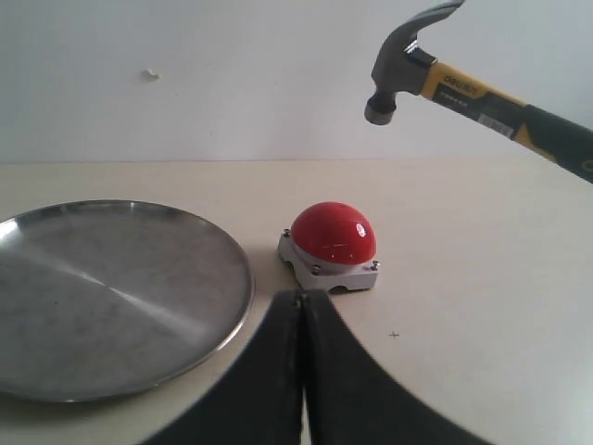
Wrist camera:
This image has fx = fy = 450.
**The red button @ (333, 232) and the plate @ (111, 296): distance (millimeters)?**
about 212 mm

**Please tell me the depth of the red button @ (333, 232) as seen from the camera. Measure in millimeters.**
about 451 mm

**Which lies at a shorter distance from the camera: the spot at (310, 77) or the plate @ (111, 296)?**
the plate @ (111, 296)

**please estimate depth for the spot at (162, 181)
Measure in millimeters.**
about 614 mm

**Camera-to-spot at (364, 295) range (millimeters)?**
about 476 mm

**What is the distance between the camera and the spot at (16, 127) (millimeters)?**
about 564 mm

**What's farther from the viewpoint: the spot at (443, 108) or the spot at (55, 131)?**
the spot at (443, 108)

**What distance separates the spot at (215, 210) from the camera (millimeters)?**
about 572 mm

